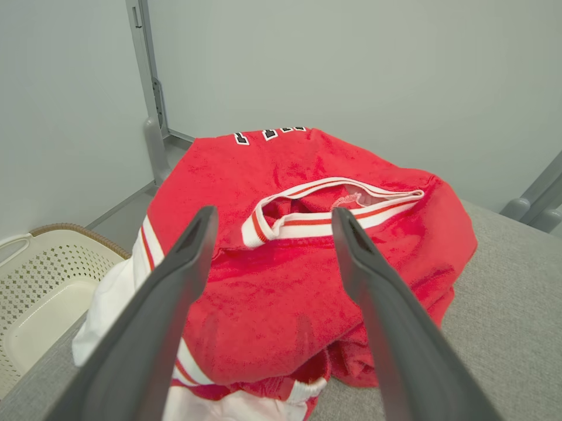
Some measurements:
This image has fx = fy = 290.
Which one is more distant from the lens: the point at (85, 79) or the point at (350, 69)?
The point at (350, 69).

Which one is more distant from the lens: the cream laundry basket near (21, 292) or the point at (141, 265)?
The cream laundry basket near (21, 292).

Which one is more distant from the lens: the point at (192, 65) or the point at (437, 23)?
The point at (192, 65).

